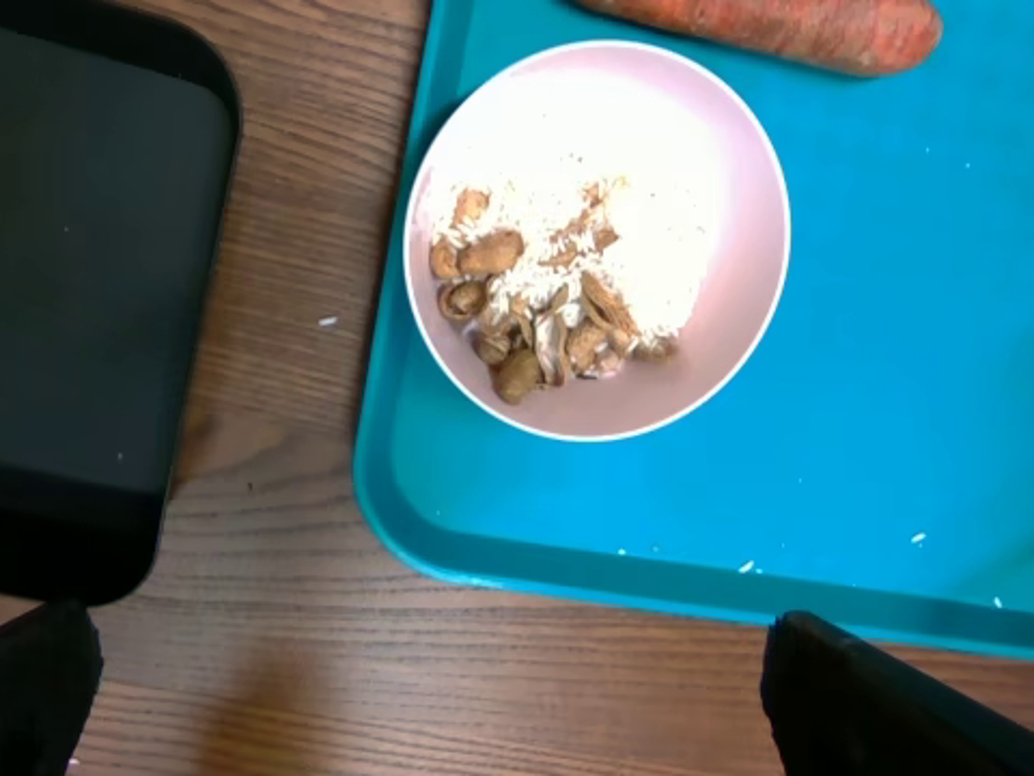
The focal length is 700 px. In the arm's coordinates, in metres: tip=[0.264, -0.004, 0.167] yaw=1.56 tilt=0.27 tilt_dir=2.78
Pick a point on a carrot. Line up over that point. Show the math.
Carrot: pixel (854, 35)
Spot straight below the gripper: (386, 392)
Gap right in the picture ≈ 0.152 m
Gap up in the picture ≈ 0.122 m
Picture right, in the arm's axes = (cos(yaw), sin(yaw)) = (cos(1.56), sin(1.56)) = (0.011, 1.000)
Picture up, in the arm's axes = (-sin(yaw), cos(yaw)) = (-1.000, 0.011)
Move = gap right × picture right + gap up × picture up = 0.152 × (0.011, 1.000) + 0.122 × (-1.000, 0.011) = (-0.120, 0.153) m
Target = tip + move = (0.264, -0.004) + (-0.120, 0.153) = (0.144, 0.149) m
Length of the move = √((-0.120)² + 0.153²) = 0.194 m
Lined up to begin with (within 0.02 m)? 0.194 ≥ 0.02, so no
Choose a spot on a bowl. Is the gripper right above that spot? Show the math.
Bowl: pixel (668, 100)
Spot straight below the gripper: (386, 392)
Gap right in the picture ≈ 0.086 m
Gap up in the picture ≈ 0.097 m
Picture right, in the arm's axes = (cos(yaw), sin(yaw)) = (cos(1.56), sin(1.56)) = (0.011, 1.000)
Picture up, in the arm's axes = (-sin(yaw), cos(yaw)) = (-1.000, 0.011)
Move = gap right × picture right + gap up × picture up = 0.086 × (0.011, 1.000) + 0.097 × (-1.000, 0.011) = (-0.096, 0.087) m
Target = tip + move = (0.264, -0.004) + (-0.096, 0.087) = (0.168, 0.083) m
Length of the move = √((-0.096)² + 0.087²) = 0.130 m
Lined up (within 0.02 m)? 0.130 ≥ 0.02, so no
